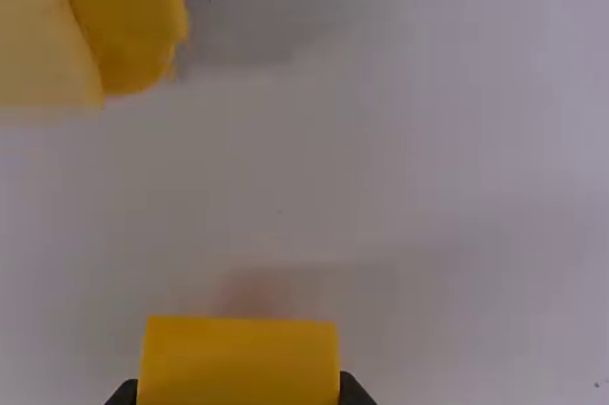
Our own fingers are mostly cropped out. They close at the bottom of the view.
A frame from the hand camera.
In the camera picture, the vertical way to aim at the small yellow block near (238, 374) is up.
